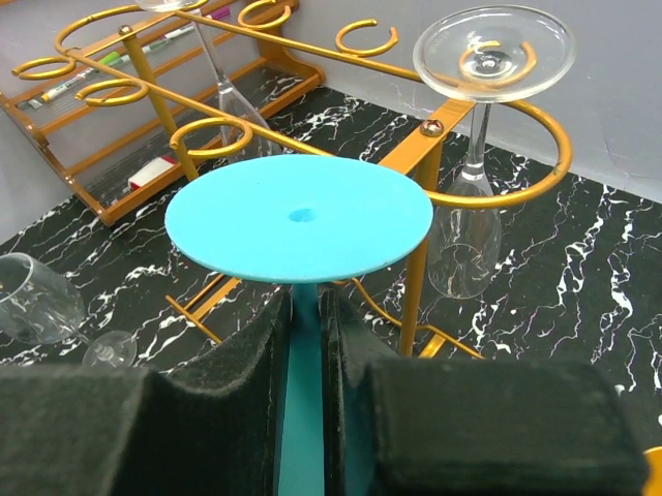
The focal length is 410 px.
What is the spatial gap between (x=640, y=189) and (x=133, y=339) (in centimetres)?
69.6

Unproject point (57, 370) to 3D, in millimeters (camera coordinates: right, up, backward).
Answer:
(-23, -10, -34)

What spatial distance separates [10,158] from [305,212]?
74.1cm

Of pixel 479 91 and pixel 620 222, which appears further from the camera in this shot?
pixel 620 222

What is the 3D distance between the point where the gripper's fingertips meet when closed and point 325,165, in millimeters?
48

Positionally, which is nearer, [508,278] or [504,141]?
[508,278]

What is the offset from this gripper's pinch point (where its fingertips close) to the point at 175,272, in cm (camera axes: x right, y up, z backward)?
(-21.0, -1.2, -41.6)

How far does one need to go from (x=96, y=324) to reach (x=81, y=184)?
0.988 feet

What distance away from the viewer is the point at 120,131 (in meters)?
0.739

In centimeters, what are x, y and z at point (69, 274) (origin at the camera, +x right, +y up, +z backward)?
(-38.3, -3.3, -59.0)

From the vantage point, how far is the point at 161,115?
1.031 feet

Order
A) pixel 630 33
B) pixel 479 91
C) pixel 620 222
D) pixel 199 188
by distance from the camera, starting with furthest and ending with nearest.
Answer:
pixel 620 222 → pixel 630 33 → pixel 479 91 → pixel 199 188

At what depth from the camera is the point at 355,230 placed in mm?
109

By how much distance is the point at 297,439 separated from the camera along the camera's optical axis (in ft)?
0.398

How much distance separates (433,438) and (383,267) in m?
0.067

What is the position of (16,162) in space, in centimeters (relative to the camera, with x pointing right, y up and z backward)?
(-51.2, 14.5, -65.2)

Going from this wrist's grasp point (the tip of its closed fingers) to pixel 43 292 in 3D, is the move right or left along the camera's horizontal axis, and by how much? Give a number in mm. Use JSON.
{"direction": "left", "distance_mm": 256}

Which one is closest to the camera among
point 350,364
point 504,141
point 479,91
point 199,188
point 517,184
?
point 350,364

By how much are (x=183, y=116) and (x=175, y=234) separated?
0.783 meters

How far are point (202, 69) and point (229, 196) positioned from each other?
0.764m

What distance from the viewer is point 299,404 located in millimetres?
122

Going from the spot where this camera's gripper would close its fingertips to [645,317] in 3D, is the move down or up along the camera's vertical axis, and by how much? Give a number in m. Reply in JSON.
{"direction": "down", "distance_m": 0.056}

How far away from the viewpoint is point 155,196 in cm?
66.6

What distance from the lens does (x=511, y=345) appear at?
0.443 m

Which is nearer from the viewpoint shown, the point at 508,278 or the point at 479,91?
the point at 479,91

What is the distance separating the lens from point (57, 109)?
0.604 metres

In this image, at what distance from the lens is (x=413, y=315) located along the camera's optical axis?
0.894ft
